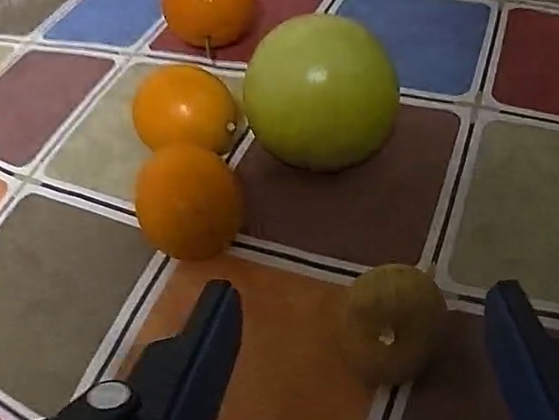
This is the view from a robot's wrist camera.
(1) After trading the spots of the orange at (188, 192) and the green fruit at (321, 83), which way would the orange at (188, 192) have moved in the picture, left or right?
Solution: Right.
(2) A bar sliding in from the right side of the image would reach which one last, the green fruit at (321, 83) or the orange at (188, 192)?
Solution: The orange.
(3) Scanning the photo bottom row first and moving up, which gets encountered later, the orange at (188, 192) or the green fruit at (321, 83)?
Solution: The green fruit.
